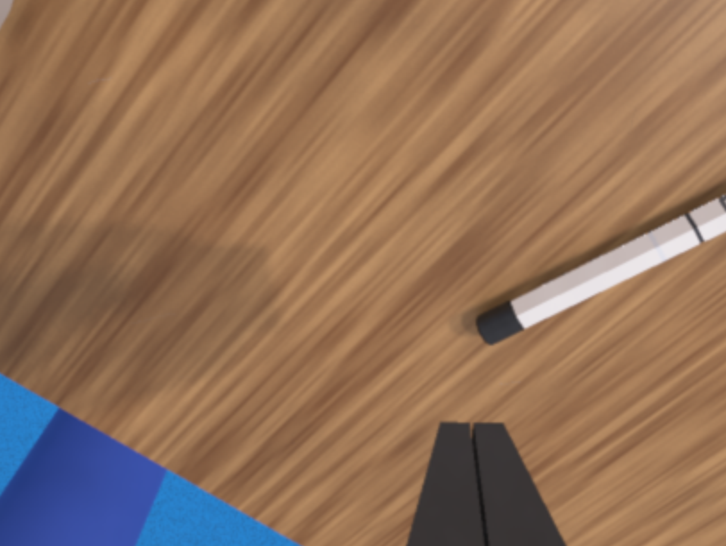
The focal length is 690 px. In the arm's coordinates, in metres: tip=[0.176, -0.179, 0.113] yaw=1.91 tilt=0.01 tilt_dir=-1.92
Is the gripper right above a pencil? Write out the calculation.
Pencil: pixel (683, 233)
Going straight down, the gripper lands at: (449, 207)
Gap right in the picture ~ 0.064 m
Gap up in the picture ~ -0.002 m
Picture right, in the arm's axes = (cos(yaw), sin(yaw)) = (cos(1.91), sin(1.91)) = (-0.333, 0.943)
Picture up, in the arm's axes = (-sin(yaw), cos(yaw)) = (-0.943, -0.333)
Move = gap right * picture right + gap up * picture up = 0.064 * (-0.333, 0.943) + (-0.002) * (-0.943, -0.333) = (-0.019, 0.061) m
New position = tip + move = (0.176, -0.179) + (-0.019, 0.061) = (0.157, -0.118) m
Distance to move = sqrt((-0.019)**2 + 0.061**2) = 0.064 m
Lined up (within 0.02 m)? 0.064 >= 0.02, so no
